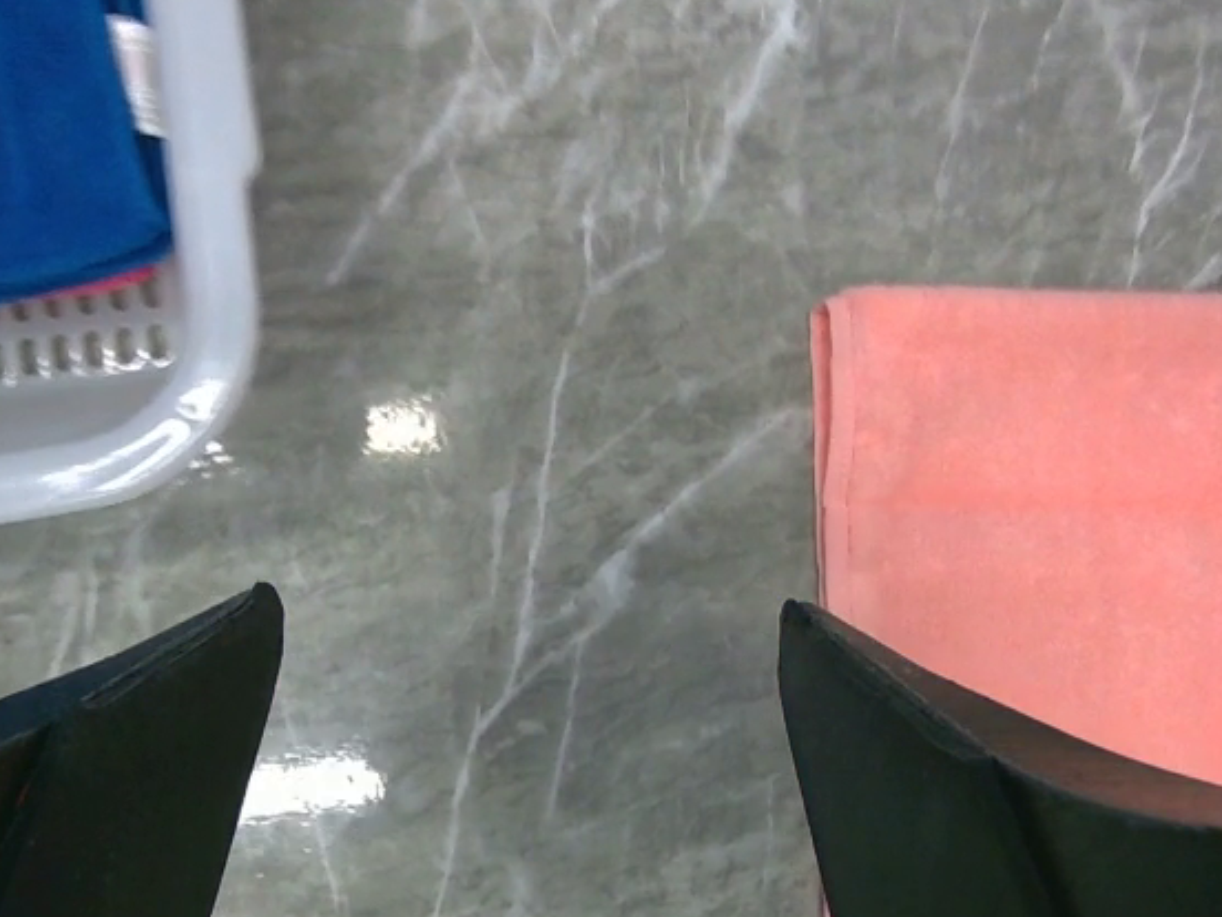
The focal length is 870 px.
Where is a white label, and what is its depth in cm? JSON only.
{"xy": [133, 54], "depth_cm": 20.1}
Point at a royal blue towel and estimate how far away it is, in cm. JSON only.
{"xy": [5, 173], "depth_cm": 20.6}
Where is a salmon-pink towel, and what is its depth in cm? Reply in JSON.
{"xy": [1043, 464], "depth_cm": 29.6}
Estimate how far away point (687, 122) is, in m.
0.287
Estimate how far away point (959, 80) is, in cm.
29.8
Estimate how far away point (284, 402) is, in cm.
27.3
